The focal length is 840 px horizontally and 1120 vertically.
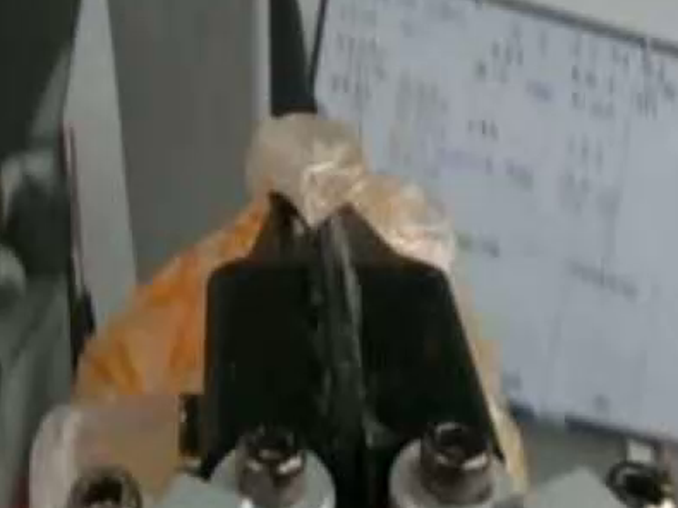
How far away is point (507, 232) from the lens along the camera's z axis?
269.6 cm

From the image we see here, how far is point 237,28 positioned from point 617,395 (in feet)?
6.242

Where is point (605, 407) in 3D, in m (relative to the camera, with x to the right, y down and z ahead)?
(0.854, 0.376, 2.844)

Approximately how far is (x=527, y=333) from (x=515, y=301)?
0.093m

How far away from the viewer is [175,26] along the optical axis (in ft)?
4.974

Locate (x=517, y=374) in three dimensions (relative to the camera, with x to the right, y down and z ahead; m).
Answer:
(0.561, 0.292, 2.773)

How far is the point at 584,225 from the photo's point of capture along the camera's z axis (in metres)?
2.748

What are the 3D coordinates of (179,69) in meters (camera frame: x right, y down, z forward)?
(-0.304, -0.260, 1.539)

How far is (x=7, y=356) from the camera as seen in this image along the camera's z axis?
5.660 feet

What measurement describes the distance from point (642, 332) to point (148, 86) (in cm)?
188.0

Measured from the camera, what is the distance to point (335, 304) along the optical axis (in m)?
0.126

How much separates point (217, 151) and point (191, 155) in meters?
0.080

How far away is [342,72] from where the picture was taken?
251.7 centimetres

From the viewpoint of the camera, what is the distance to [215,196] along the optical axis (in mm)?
1568

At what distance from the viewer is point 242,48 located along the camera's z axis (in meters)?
1.416

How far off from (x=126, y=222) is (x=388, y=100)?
0.893 m

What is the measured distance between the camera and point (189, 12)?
1479mm
